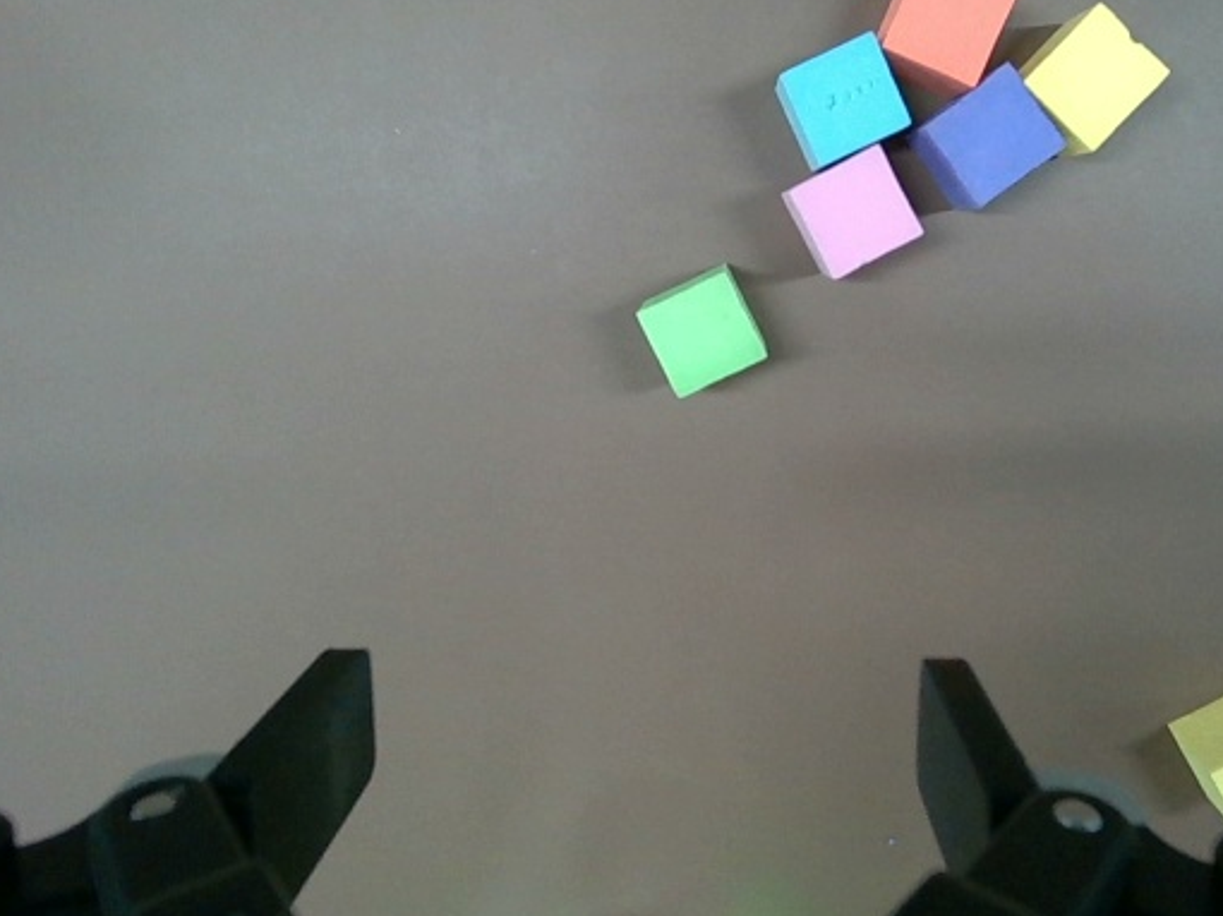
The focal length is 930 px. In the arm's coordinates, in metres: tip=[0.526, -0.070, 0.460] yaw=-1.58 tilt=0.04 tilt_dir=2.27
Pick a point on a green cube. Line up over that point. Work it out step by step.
Green cube: at (701, 327)
Going straight down, the gripper lands at: (707, 383)
Offset right in the picture ≈ -0.003 m
Offset up in the picture ≈ 0.034 m
Picture right, in the arm's axes = (cos(yaw), sin(yaw)) = (cos(-1.58), sin(-1.58)) = (-0.009, -1.000)
Picture up, in the arm's axes = (-sin(yaw), cos(yaw)) = (1.000, -0.009)
Move = offset right × picture right + offset up × picture up = -0.003 × (-0.009, -1.000) + 0.034 × (1.000, -0.009) = (0.034, 0.003) m
New position = tip + move = (0.526, -0.070) + (0.034, 0.003) = (0.560, -0.067) m
Distance to move = √(0.034² + 0.003²) = 0.034 m
Lined up before moving (within 0.02 m)? 0.034 ≥ 0.02, so no
